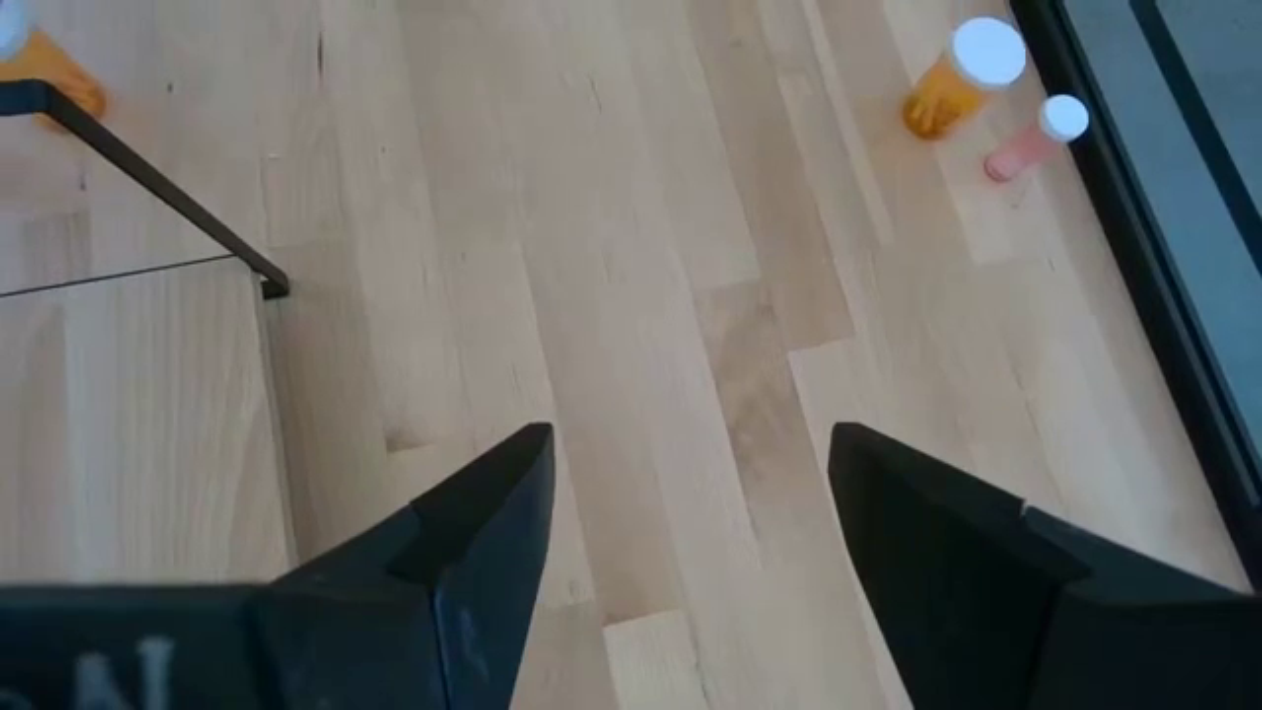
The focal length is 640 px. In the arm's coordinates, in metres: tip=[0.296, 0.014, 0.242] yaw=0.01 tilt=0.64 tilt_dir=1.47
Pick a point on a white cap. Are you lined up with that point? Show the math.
White cap: pixel (988, 46)
Where the gripper would land if lowered straight down: (613, 513)
Error right in the picture ≈ 0.213 m
Error up in the picture ≈ 0.263 m
Picture right, in the arm's axes = (cos(yaw), sin(yaw)) = (cos(0.01), sin(0.01)) = (1.000, 0.010)
Picture up, in the arm's axes = (-sin(yaw), cos(yaw)) = (-0.010, 1.000)
Move = error right × picture right + error up × picture up = 0.213 × (1.000, 0.010) + 0.263 × (-0.010, 1.000) = (0.210, 0.265) m
Goal = tip + move = (0.296, 0.014) + (0.210, 0.265) = (0.506, 0.279) m
Length of the move = √(0.210² + 0.265²) = 0.338 m
Lined up (within 0.02 m)? 0.338 ≥ 0.02, so no
